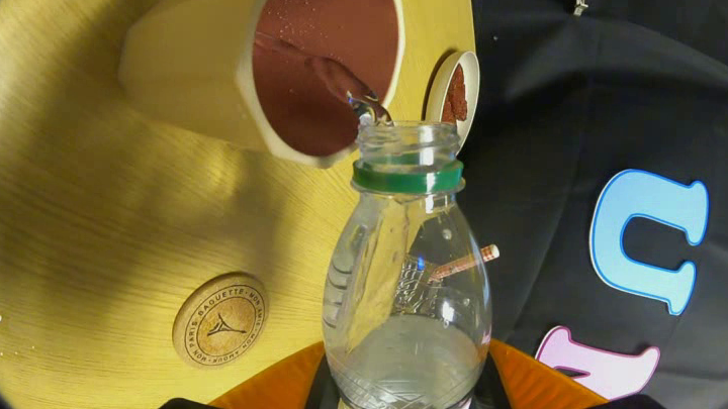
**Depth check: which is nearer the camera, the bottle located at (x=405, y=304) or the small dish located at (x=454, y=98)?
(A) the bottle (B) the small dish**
A

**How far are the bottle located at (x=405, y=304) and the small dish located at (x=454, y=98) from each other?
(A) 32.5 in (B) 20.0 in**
B

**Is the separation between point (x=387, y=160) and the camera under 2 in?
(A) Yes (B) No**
B

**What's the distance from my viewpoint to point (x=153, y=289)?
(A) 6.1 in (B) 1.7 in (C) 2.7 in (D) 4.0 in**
A

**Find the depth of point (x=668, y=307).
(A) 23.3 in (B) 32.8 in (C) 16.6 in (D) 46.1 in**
C

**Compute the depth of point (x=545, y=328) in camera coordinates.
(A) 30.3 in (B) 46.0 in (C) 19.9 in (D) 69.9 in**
C

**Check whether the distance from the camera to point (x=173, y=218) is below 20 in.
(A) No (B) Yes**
B

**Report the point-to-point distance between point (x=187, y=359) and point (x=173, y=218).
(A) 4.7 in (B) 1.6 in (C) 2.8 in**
A

